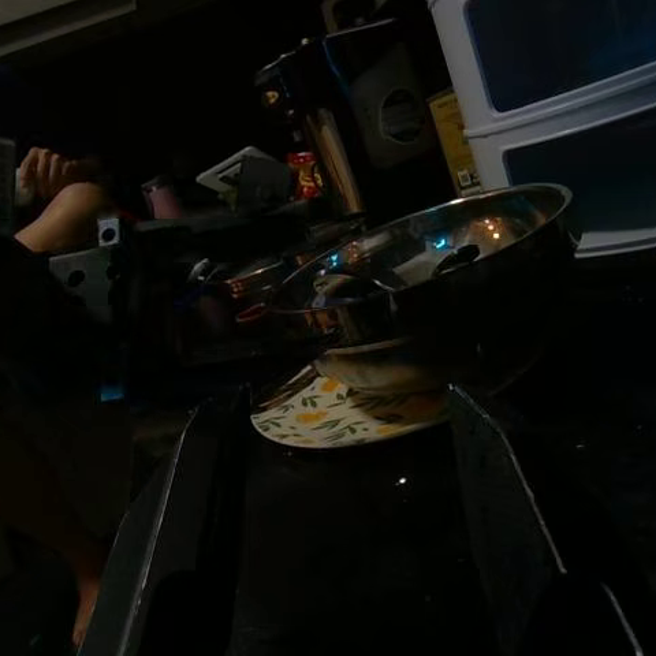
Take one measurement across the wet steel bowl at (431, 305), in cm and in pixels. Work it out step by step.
Physical size ≈ 12.9 cm
Edge pixels: (294, 340), (565, 272)
Apparent size = sqrt((565 - 294)^2 + (340 - 272)^2) = 279 px
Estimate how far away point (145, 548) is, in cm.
6.7
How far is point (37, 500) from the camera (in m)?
0.896
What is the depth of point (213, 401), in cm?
9.6
